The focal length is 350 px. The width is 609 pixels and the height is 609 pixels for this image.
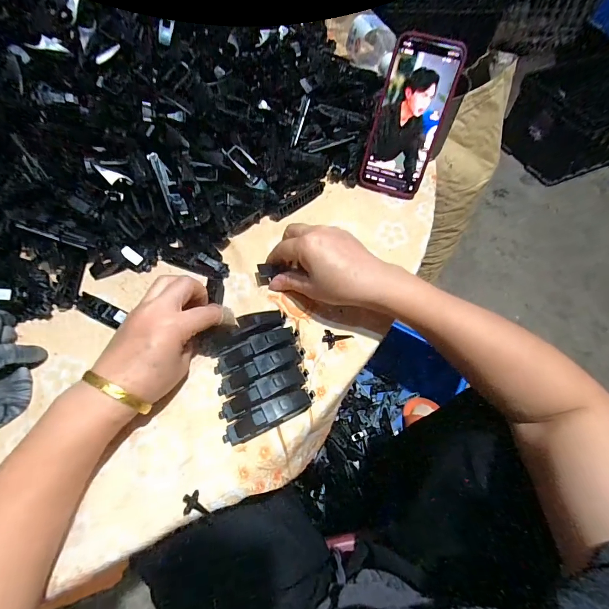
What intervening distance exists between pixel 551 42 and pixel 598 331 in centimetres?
134.0

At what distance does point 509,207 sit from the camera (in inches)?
53.98

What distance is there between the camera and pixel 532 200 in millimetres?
1341

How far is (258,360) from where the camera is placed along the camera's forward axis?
11.99 inches

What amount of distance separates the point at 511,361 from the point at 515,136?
4.847 ft

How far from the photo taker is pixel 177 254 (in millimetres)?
375

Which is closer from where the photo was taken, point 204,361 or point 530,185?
point 204,361

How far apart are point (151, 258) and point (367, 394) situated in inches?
33.17

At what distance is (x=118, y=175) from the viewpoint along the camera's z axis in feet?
1.167

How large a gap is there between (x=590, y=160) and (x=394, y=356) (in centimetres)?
105.6

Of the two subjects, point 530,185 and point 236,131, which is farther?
point 530,185

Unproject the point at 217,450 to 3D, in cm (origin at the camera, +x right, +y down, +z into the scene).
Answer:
(-7.2, 12.2, 28.6)

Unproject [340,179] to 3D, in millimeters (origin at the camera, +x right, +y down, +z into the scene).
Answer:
(47, -159, 444)

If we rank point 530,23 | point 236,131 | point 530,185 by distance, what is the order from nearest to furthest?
point 236,131, point 530,185, point 530,23

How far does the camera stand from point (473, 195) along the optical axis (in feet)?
2.996

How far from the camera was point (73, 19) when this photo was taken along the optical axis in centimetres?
36.3

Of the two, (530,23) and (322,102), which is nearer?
(322,102)

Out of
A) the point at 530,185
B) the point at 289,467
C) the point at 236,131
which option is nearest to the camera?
the point at 289,467

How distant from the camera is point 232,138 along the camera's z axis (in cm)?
40.1

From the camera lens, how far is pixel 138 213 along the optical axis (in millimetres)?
362

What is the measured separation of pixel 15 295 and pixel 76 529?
21.0 cm

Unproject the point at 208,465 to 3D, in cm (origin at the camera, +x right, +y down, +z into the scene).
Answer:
(-7.8, 13.2, 28.1)

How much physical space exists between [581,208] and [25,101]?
160.3cm
